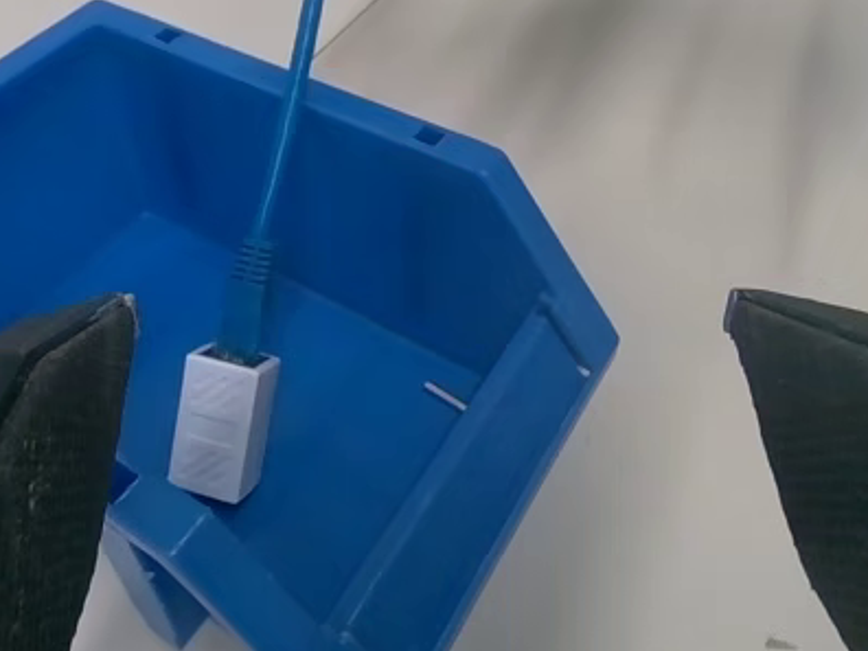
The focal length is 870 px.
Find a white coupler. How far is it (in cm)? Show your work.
Location: (220, 421)
Endpoints: (177, 417), (266, 432)
Size in pixels = √((266 − 177)² + (432 − 417)²) = 90 px
Actual size ≈ 2.2 cm
Distance = focal length × actual size ÷ size in pixels = 870 × 2.2 ÷ 90 = 21.3 cm
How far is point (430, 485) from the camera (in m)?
0.169
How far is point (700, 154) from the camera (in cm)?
31.0
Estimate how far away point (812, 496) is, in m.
0.083
